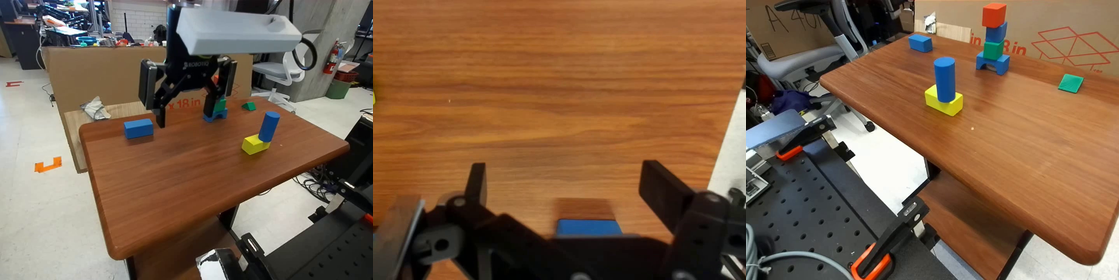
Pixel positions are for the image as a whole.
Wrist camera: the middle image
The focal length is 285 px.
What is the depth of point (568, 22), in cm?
21.7
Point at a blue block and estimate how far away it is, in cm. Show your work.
Location: (588, 227)
Edges: (557, 227), (620, 229)
Apparent size = sqrt((620 - 557)^2 + (229 - 227)^2) = 63 px
True size ≈ 6.3 cm
Distance = focal length * true size / apparent size = 285 * 6.3 / 63 = 28.5 cm
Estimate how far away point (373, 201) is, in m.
0.290
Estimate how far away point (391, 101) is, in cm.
24.4
